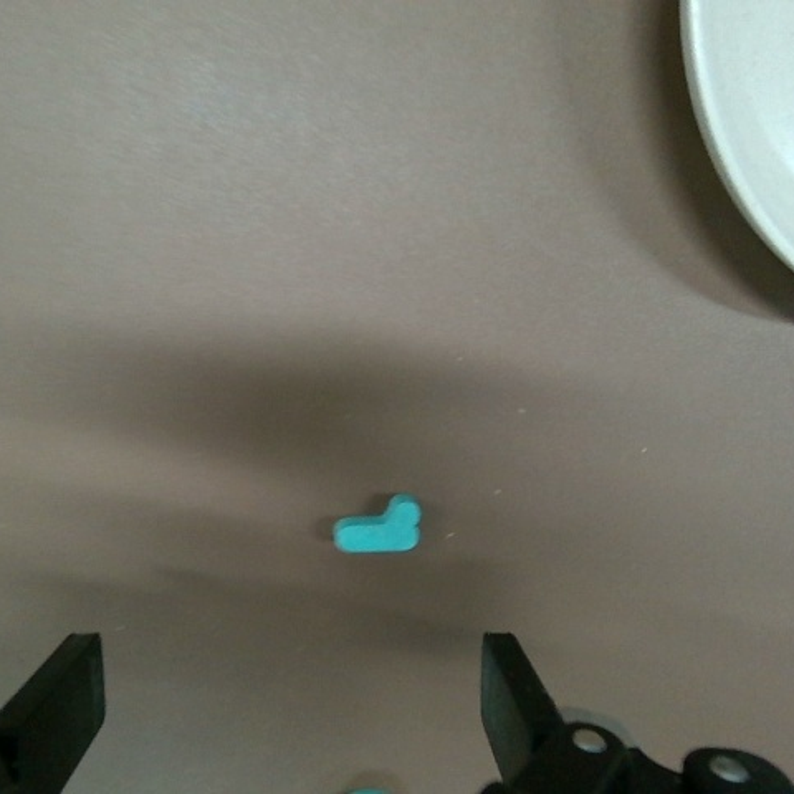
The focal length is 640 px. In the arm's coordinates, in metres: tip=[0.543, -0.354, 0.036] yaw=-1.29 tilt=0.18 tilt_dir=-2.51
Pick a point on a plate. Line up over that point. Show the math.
Plate: at (771, 65)
Where the gripper would land: (293, 561)
Gap right in the picture ~ 0.139 m
Gap up in the picture ~ 0.146 m
Picture right, in the arm's axes = (cos(yaw), sin(yaw)) = (cos(-1.29), sin(-1.29)) = (0.277, -0.961)
Picture up, in the arm's axes = (-sin(yaw), cos(yaw)) = (0.961, 0.277)
Move = gap right * picture right + gap up * picture up = 0.139 * (0.277, -0.961) + 0.146 * (0.961, 0.277) = (0.179, -0.093) m
New position = tip + move = (0.543, -0.354) + (0.179, -0.093) = (0.722, -0.447) m
Distance to move = sqrt(0.179**2 + (-0.093)**2) = 0.202 m
Lined up before the move (within 0.02 m)? 0.202 >= 0.02, so no
